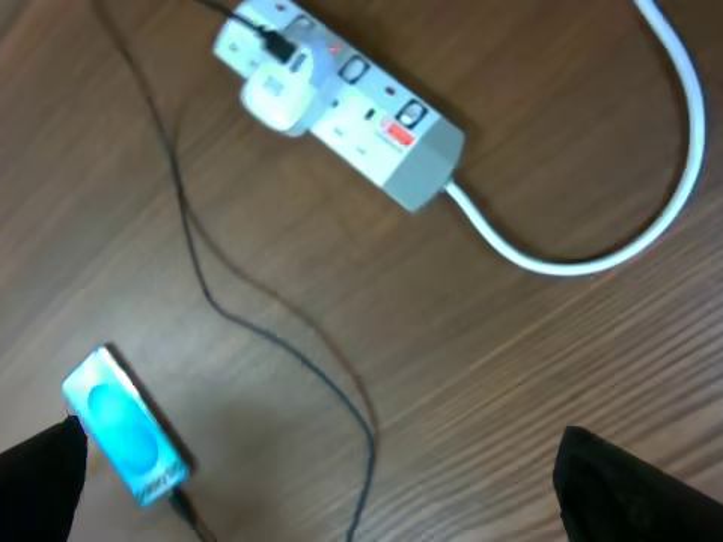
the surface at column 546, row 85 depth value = 13.9 inches.
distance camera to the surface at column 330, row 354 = 15.6 inches.
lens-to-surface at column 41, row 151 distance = 17.6 inches.
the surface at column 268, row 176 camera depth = 15.8 inches.
